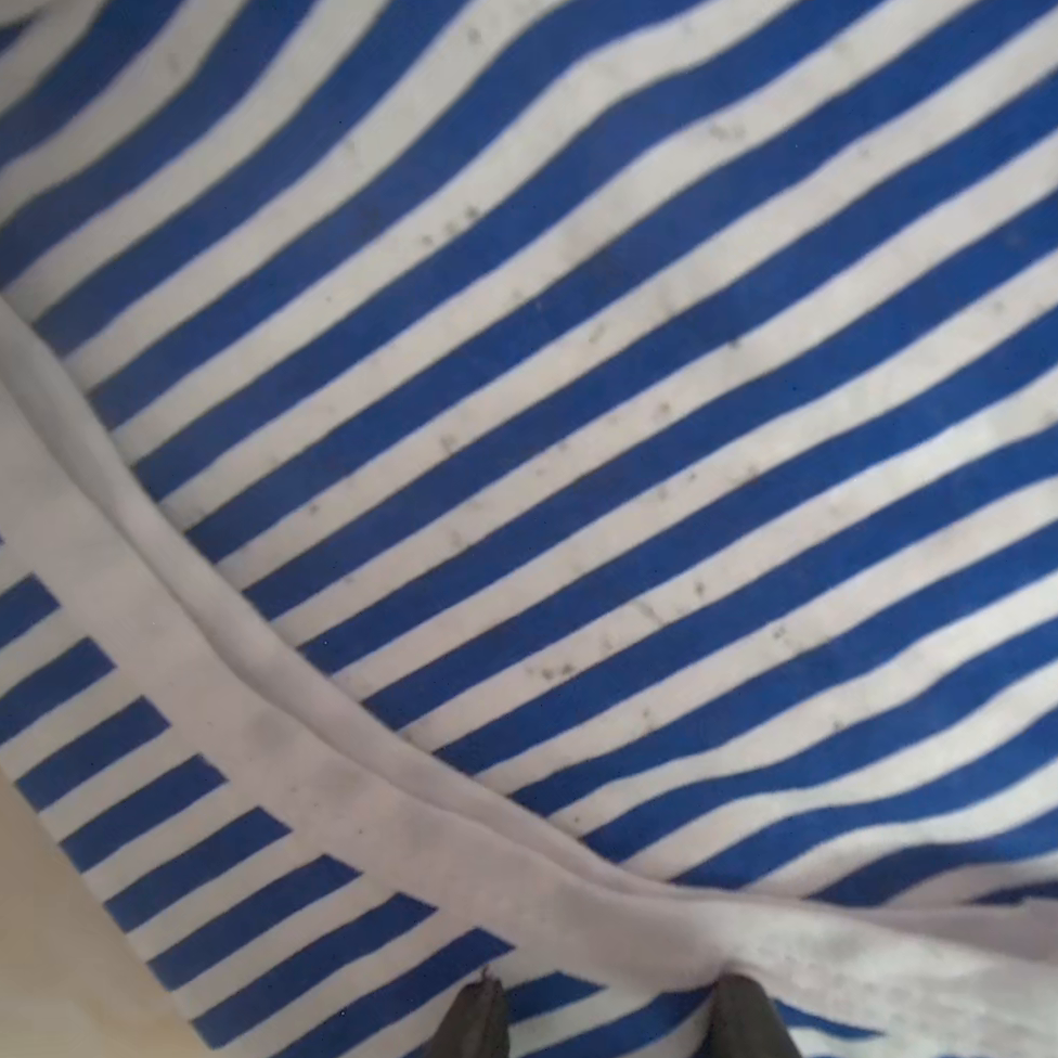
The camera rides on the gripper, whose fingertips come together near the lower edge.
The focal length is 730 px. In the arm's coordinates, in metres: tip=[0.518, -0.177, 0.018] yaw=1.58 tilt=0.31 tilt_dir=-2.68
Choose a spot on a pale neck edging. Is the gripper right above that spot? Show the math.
Pale neck edging: at (223, 689)
Going straight down, the gripper lands at: (590, 1031)
Offset right in the picture ≈ -0.047 m
Offset up in the picture ≈ 0.042 m
Picture right, in the arm's axes = (cos(yaw), sin(yaw)) = (cos(1.58), sin(1.58)) = (-0.009, 1.000)
Picture up, in the arm's axes = (-sin(yaw), cos(yaw)) = (-1.000, -0.009)
Move = offset right × picture right + offset up × picture up = -0.047 × (-0.009, 1.000) + 0.042 × (-1.000, -0.009) = (-0.042, -0.047) m
New position = tip + move = (0.518, -0.177) + (-0.042, -0.047) = (0.476, -0.224) m
Distance to move = √((-0.042)² + (-0.047)²) = 0.063 m
Lined up (within 0.02 m)? 0.063 ≥ 0.02, so no
